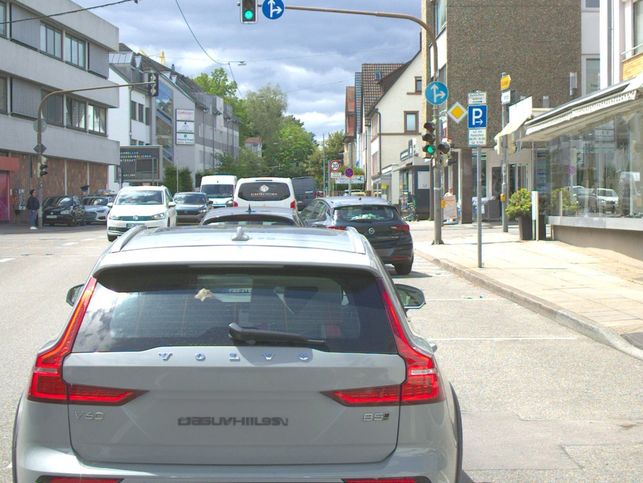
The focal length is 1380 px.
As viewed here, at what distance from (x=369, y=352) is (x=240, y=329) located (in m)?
2.41

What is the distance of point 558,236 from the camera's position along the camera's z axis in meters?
34.5

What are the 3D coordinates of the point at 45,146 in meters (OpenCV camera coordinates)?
(-13.84, -4.70, 68.75)

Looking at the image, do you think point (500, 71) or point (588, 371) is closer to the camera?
point (588, 371)

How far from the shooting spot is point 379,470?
5068mm

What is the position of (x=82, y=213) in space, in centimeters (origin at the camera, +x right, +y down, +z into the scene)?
(-1103, -131, 6354)

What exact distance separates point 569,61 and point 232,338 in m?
46.5

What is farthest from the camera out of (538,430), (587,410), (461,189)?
(461,189)

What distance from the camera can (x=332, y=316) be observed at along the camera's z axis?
22.1ft

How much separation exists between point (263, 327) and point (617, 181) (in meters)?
24.5

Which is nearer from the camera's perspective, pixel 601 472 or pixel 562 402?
pixel 601 472

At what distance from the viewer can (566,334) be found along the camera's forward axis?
1617 centimetres

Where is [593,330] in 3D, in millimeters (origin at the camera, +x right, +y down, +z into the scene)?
(3116, 1014, 15837)

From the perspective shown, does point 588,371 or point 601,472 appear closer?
point 601,472

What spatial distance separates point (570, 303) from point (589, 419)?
27.2ft

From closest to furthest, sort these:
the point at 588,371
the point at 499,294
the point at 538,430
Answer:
the point at 538,430 → the point at 588,371 → the point at 499,294

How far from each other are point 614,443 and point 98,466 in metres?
5.10

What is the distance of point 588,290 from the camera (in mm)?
20348

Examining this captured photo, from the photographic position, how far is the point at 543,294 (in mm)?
19948

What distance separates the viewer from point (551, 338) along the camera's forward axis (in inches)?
617

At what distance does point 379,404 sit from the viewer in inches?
197

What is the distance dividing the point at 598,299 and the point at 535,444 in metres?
9.69

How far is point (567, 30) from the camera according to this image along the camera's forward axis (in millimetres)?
51957
